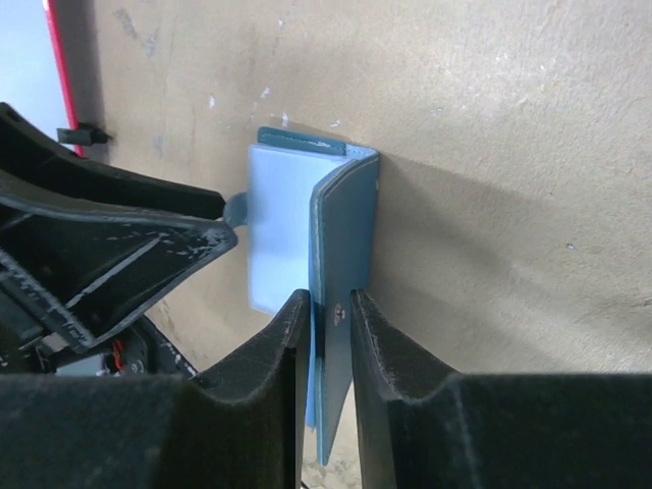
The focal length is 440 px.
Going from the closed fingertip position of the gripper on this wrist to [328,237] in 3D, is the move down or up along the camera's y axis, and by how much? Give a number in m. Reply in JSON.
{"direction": "up", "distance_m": 0.020}

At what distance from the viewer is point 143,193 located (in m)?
0.235

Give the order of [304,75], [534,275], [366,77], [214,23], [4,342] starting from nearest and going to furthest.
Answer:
[534,275] < [366,77] < [304,75] < [214,23] < [4,342]

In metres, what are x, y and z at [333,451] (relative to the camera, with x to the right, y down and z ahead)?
(0.005, 0.126, 0.267)

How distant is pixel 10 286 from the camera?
177 mm

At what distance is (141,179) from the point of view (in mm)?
234

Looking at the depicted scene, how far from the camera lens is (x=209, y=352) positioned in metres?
0.357

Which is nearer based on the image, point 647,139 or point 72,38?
point 647,139

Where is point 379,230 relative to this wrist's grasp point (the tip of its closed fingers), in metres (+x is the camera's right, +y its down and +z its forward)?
(0.024, -0.024, 0.057)

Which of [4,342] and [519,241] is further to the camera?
[4,342]

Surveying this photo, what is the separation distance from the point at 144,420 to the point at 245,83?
0.248 metres

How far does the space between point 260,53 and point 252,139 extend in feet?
0.153

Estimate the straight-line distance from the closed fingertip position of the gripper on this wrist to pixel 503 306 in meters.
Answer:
0.071

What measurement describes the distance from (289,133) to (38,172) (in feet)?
0.410

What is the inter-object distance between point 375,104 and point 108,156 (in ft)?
1.047

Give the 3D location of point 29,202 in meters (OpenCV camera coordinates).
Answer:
(-0.114, -0.016, 0.170)

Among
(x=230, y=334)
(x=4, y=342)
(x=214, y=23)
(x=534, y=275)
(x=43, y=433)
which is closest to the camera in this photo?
(x=43, y=433)

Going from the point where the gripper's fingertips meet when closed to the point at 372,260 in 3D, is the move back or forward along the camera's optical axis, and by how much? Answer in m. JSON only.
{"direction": "forward", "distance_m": 0.064}

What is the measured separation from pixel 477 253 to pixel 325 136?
0.094 metres

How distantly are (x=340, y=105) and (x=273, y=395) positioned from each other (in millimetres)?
167

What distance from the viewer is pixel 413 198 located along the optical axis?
0.190 metres

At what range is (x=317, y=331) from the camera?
145 mm

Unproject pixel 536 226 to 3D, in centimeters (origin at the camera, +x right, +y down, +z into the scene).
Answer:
(7.5, -0.6, 15.6)

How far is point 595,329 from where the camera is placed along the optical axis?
148 millimetres

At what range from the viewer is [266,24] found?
233mm

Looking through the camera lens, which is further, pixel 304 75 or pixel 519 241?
pixel 304 75

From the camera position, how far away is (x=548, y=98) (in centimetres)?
14.5
